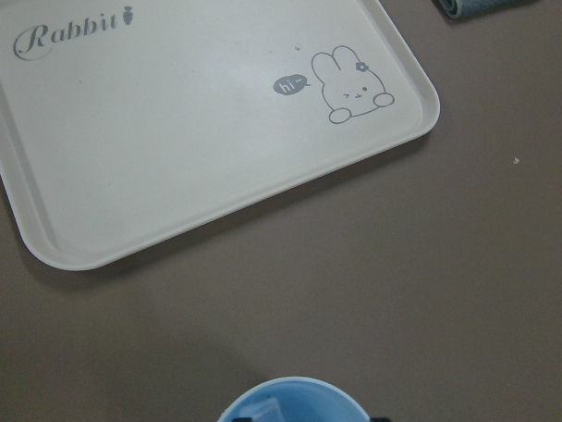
Does the gap between the lens and point (23, 48) exceed 0.13 m?
yes
Can you tell how far point (433, 395) is from the camera?
0.272 m from the camera.
Between point (56, 171) and point (23, 48), what's the distance?
approx 0.098 m
Point (266, 277) is it farther from camera than point (407, 50)?
no
Estimate the true distance between point (266, 277) and point (372, 263).
Roughly 0.074 m in a straight line.
What's the camera's distance to point (305, 291)?
About 0.279 m.
How far is point (56, 171) from where the picture was taken?
Depth: 0.274 m.
